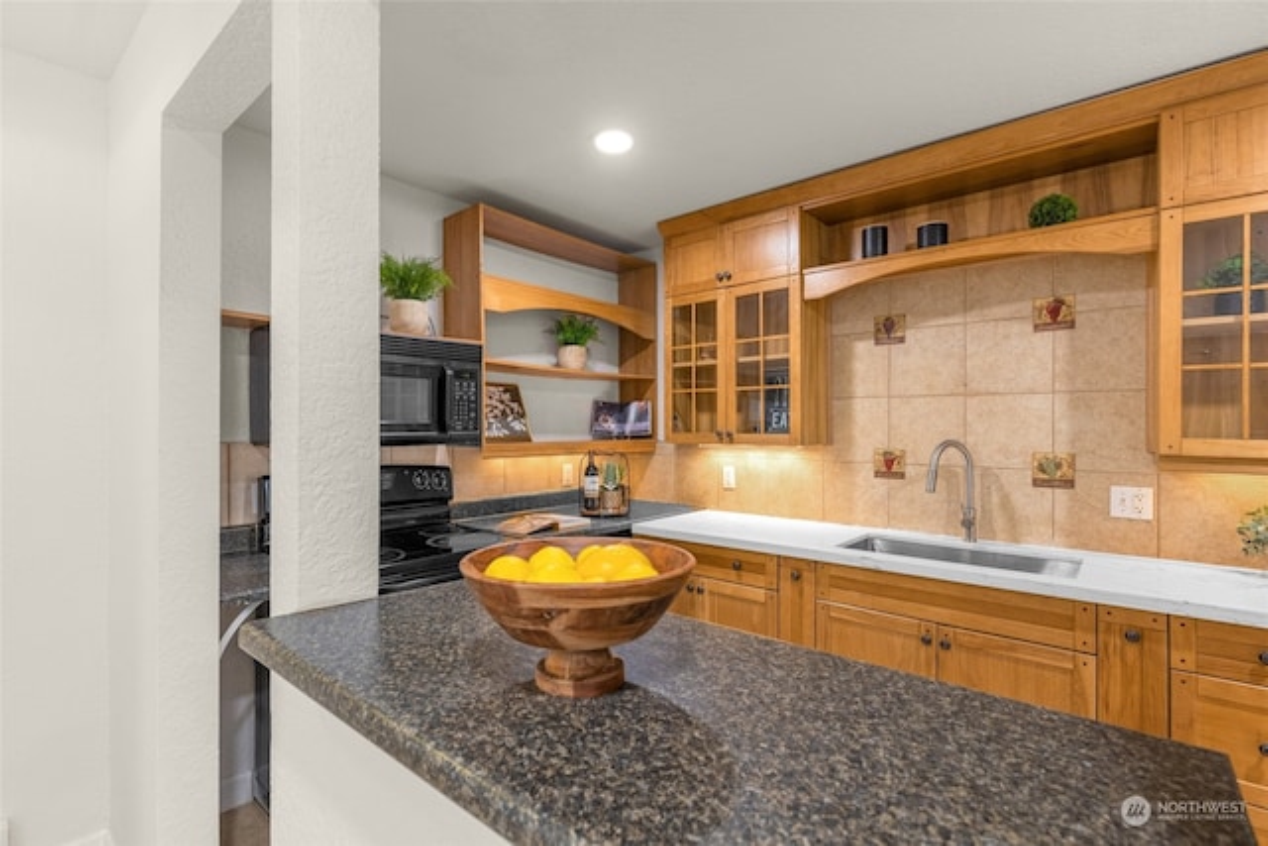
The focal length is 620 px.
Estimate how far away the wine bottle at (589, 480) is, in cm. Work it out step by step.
Opposite edges: (591, 452), (589, 515)
Real size ≈ 32.6 cm
Size in the image = √((591 - 589)² + (515 - 452)²) = 63 px
Depth = focal length × real size / size in the image = 620 × 32.6 / 63 = 320.8 cm
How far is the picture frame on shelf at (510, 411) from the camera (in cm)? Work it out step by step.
Opposite edges: (507, 383), (507, 442)
Real size ≈ 29.6 cm
Size in the image = 442 - 383 = 59 px
Depth = focal length × real size / size in the image = 620 × 29.6 / 59 = 311.1 cm
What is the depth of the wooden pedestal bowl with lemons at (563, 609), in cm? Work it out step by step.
Opposite edges: (459, 566), (695, 566)
Real size ≈ 27.7 cm
Size in the image = 695 - 459 = 236 px
Depth = focal length × real size / size in the image = 620 × 27.7 / 236 = 72.8 cm
